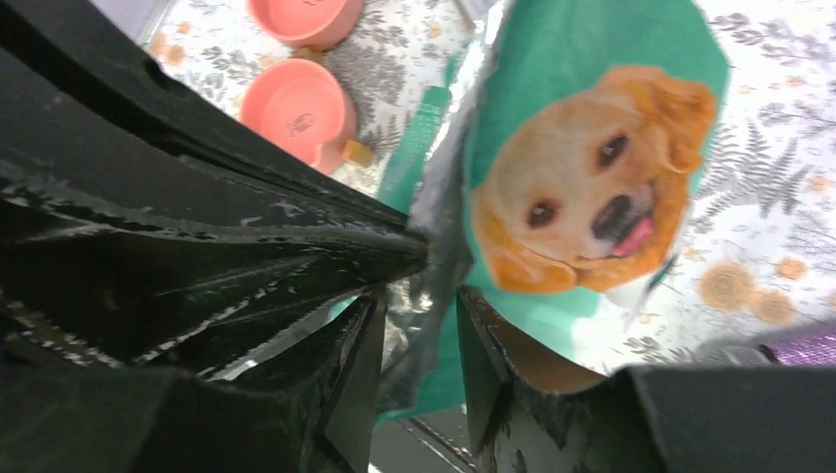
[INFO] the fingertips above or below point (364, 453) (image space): above
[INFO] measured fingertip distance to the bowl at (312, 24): 44.6 cm
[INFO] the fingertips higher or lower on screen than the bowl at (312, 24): lower
